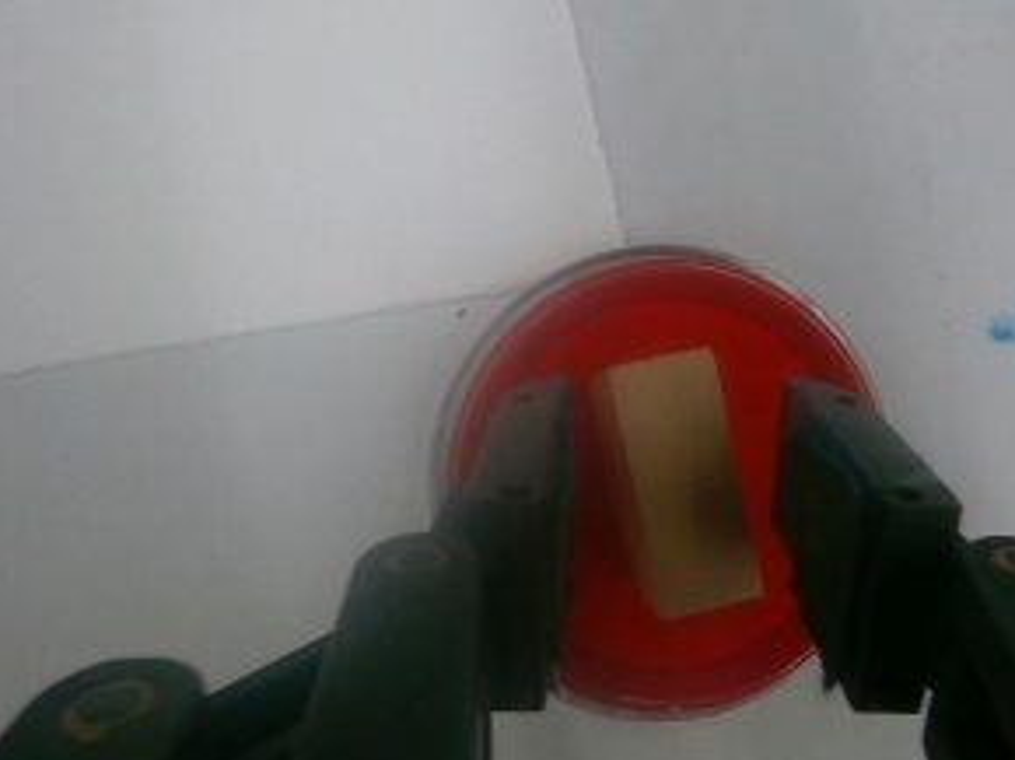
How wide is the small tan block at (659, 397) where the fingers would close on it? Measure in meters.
0.016 m
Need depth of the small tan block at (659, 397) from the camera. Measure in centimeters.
9.8 cm
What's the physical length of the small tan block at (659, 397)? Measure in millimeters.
33 mm
